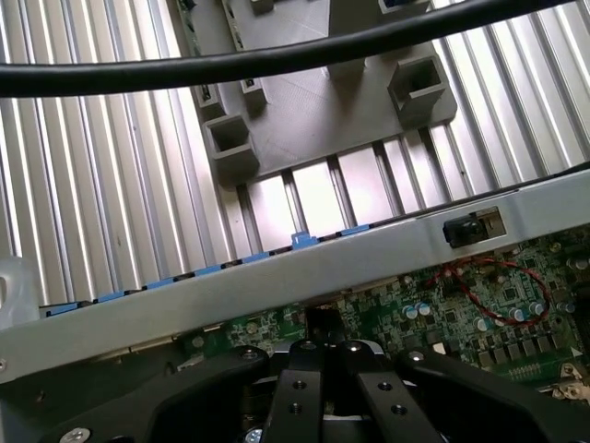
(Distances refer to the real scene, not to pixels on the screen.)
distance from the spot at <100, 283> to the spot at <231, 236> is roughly one hundred sixteen millimetres
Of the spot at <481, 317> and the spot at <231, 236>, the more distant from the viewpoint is the spot at <231, 236>.
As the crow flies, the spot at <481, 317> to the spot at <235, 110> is two hundred fifty millimetres.
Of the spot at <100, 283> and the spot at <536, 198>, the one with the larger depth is the spot at <100, 283>.
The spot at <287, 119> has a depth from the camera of three hundred two millimetres.
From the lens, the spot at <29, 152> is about three hundred eighteen millimetres away.
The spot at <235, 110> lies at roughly three hundred five millimetres from the camera.
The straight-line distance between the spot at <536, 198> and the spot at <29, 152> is three hundred seventy-seven millimetres.
